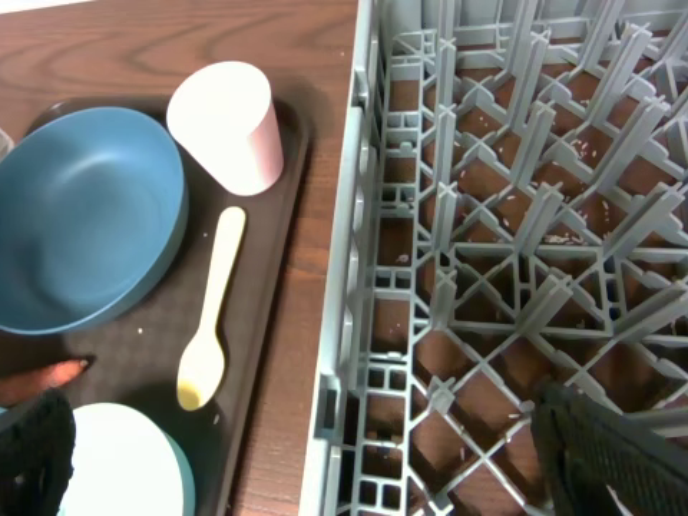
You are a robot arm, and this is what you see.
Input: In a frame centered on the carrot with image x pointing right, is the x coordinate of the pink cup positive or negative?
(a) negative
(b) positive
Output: b
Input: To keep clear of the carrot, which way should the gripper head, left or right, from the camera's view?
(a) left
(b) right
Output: b
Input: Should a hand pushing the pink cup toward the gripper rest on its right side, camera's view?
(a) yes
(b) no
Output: b
